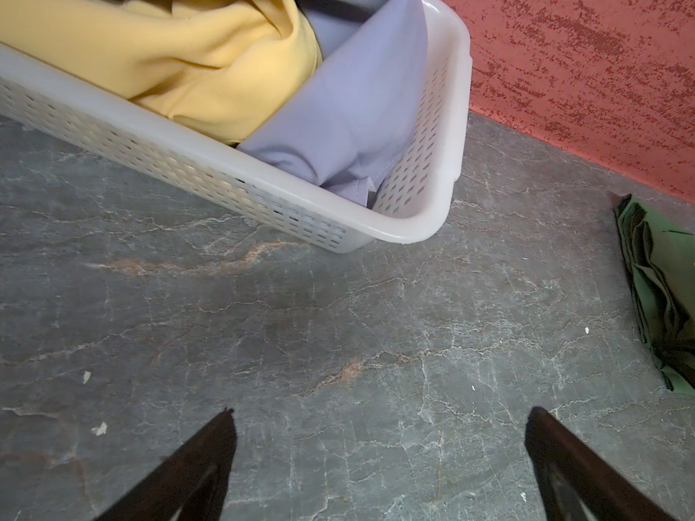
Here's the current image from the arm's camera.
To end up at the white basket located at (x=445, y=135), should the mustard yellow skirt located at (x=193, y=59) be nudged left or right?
Right.
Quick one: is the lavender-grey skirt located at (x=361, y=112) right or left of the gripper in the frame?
Left.
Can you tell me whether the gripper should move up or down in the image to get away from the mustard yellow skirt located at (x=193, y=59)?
Down.
